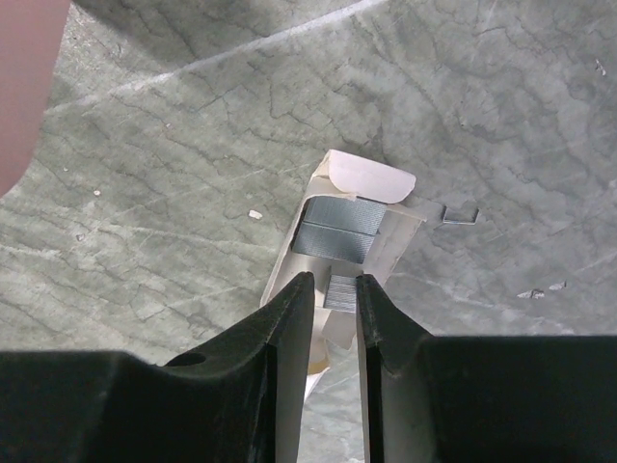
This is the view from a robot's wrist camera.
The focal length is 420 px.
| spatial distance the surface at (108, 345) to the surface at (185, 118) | 3.9 in. |
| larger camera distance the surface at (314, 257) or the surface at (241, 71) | The surface at (314, 257). |
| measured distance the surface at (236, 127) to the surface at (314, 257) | 2.0 in. |
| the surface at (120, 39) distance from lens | 4.4 in. |
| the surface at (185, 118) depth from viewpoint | 4.9 in. |
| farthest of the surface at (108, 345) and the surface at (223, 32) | The surface at (108, 345). |
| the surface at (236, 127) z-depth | 5.0 in. |
